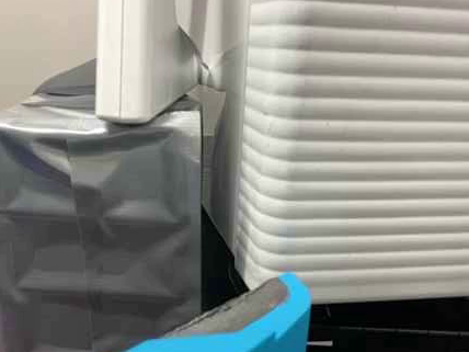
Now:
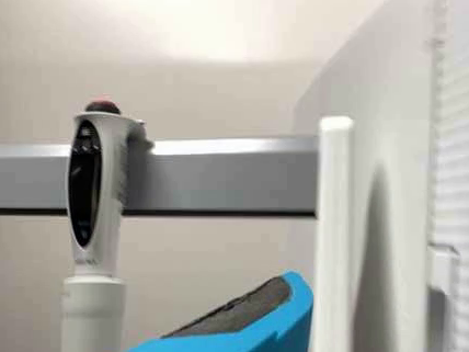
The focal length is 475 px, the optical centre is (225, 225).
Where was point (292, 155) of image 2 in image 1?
out of view
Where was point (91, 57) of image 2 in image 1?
out of view
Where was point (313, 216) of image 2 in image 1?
out of view
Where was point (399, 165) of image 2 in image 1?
out of view
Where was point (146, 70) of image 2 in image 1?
out of view
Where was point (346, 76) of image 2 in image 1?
out of view
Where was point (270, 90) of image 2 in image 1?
out of view
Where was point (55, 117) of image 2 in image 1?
out of view
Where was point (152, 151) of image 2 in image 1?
out of view
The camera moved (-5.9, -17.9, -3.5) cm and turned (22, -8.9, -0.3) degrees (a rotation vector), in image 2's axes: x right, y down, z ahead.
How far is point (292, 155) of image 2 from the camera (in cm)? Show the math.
Same point in image 1: out of view, so can't triangulate
Depth by eye ≈ 29.6 cm
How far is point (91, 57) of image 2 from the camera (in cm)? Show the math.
Same point in image 1: out of view, so can't triangulate
Depth by eye ≈ 107.3 cm
